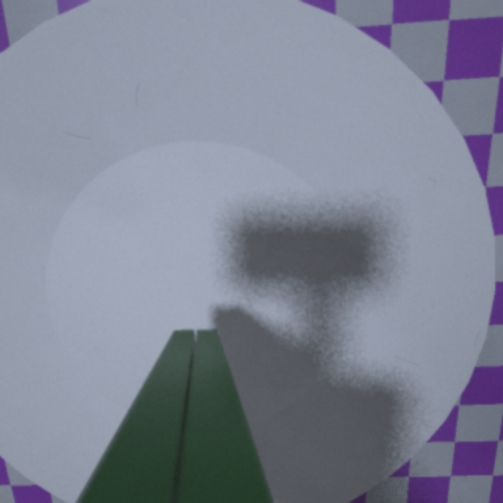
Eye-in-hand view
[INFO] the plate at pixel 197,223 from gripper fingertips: 6cm.
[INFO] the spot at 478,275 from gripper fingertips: 12cm.
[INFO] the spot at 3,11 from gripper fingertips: 15cm.
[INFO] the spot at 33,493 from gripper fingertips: 17cm.
